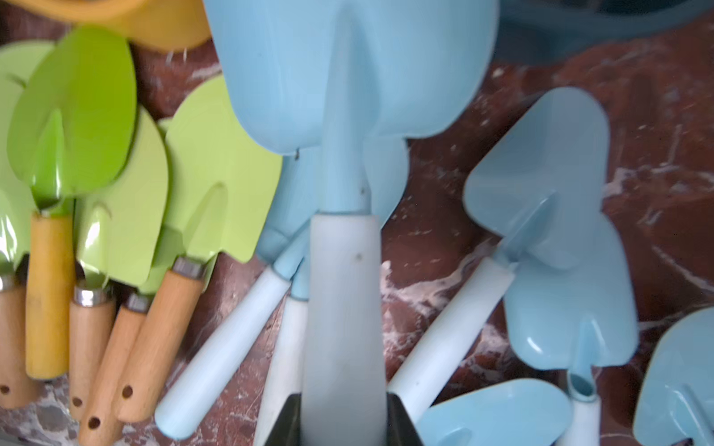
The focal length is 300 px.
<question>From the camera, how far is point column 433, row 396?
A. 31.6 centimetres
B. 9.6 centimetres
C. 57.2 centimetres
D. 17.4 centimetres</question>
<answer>D</answer>
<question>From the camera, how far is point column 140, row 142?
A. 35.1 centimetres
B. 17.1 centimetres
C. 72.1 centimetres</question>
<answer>B</answer>
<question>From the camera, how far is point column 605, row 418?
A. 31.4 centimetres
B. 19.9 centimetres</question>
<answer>B</answer>
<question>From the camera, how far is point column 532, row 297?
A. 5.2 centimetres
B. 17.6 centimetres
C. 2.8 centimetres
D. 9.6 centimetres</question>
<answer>B</answer>
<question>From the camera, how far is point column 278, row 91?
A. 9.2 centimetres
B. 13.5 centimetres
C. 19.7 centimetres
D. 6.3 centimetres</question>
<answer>A</answer>
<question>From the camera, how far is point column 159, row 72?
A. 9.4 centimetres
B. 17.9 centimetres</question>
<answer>B</answer>
